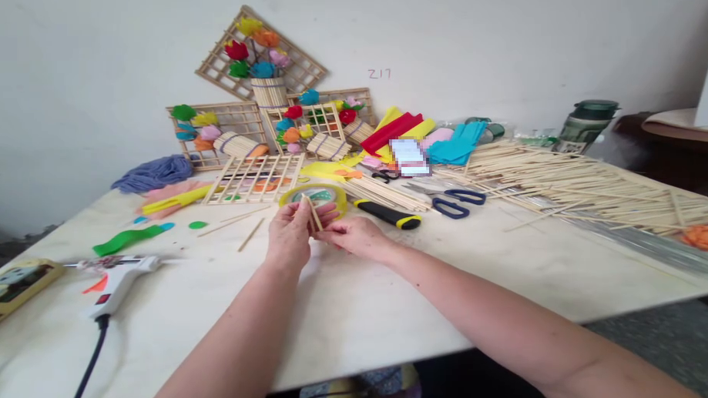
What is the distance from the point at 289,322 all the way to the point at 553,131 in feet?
2.837

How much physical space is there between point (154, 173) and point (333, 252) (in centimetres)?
58.1

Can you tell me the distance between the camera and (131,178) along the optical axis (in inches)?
24.34

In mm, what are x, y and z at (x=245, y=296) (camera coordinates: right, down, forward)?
(-111, 133, 264)

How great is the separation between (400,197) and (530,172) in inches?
10.91

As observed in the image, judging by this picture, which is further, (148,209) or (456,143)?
(456,143)

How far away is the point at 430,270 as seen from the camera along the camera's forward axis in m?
0.278

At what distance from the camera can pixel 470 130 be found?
0.670 metres

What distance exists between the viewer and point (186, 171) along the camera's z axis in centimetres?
65.5

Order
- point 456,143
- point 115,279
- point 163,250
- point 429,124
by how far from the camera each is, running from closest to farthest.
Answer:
point 115,279 < point 163,250 < point 456,143 < point 429,124

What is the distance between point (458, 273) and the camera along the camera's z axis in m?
0.269

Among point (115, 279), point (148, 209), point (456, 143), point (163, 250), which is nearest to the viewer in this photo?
point (115, 279)

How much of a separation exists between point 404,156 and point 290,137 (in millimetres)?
290

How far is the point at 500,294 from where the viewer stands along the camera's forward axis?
23.8 centimetres

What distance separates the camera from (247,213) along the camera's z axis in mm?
491

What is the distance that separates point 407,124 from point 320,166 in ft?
0.990

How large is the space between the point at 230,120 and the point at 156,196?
31.3 centimetres

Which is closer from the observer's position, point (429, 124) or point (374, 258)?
point (374, 258)

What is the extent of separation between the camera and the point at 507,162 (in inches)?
20.82

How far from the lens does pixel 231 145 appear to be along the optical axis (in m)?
0.631

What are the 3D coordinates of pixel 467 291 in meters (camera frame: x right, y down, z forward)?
(0.117, 0.126, 0.250)

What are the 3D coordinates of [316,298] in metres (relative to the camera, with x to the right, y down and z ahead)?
(-0.047, 0.166, 0.318)

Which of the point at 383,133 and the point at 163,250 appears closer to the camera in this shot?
the point at 163,250
